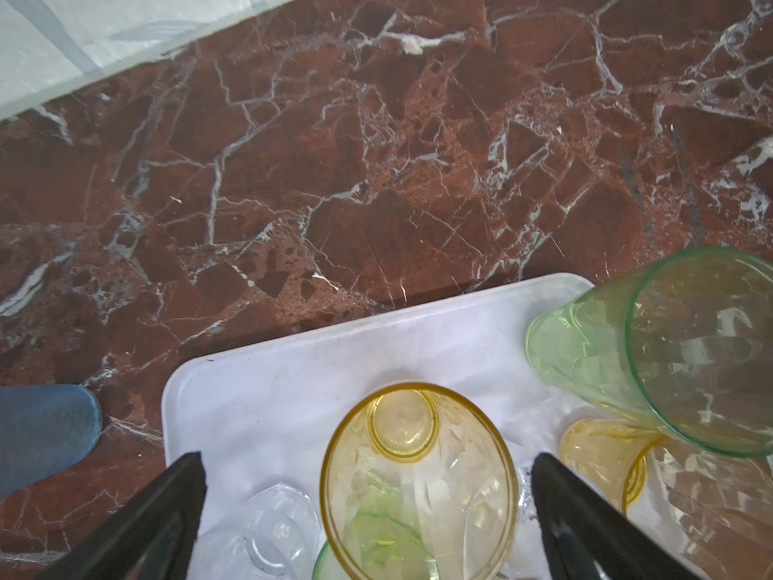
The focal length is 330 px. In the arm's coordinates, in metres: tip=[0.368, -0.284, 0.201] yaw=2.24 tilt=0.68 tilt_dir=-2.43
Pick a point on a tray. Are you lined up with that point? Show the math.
Tray: pixel (258, 403)
Where the gripper would land if lowered vertically: (379, 400)
Gap right in the image ≈ -0.105 m
Gap up in the image ≈ -0.001 m
Image right, in the arm's axes = (cos(yaw), sin(yaw)) = (cos(2.24), sin(2.24)) = (-0.620, 0.784)
Image up, in the arm's axes = (-sin(yaw), cos(yaw)) = (-0.784, -0.620)
Move = gap right * image right + gap up * image up = -0.105 * (-0.620, 0.784) + (-0.001) * (-0.784, -0.620) = (0.066, -0.082) m
New position = tip + move = (0.368, -0.284) + (0.066, -0.082) = (0.434, -0.366) m
Length of the move = sqrt(0.066^2 + (-0.082)^2) = 0.105 m
Lined up (within 0.02 m)? 0.105 >= 0.02, so no
